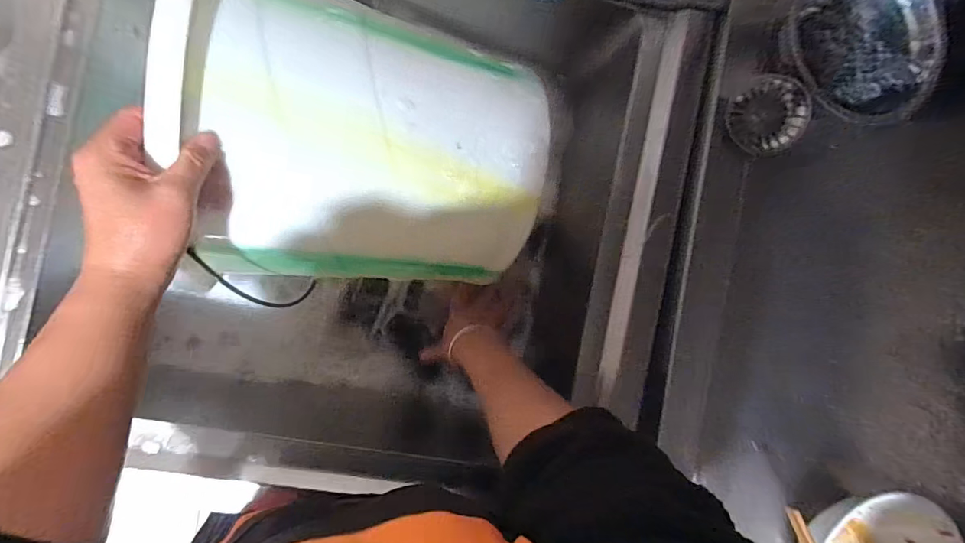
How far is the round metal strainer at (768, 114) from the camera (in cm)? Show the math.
Opposite edges: (724, 114), (812, 114)
Real size ≈ 9.1 cm
Size in the image = 812 − 724 = 88 px
Focal length ≈ 440 px
Distance from the camera = focal length × real size / size in the image = 440 × 9.1 / 88 = 45.5 cm
